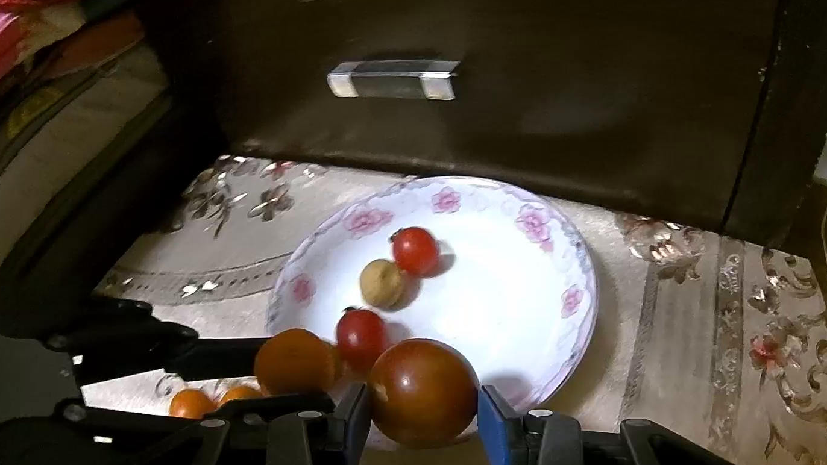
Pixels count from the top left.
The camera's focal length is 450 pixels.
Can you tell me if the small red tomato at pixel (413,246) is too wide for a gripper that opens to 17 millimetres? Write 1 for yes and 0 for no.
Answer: 1
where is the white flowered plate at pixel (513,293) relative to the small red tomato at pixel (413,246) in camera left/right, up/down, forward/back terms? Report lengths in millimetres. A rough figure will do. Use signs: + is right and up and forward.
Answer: +57, -27, -11
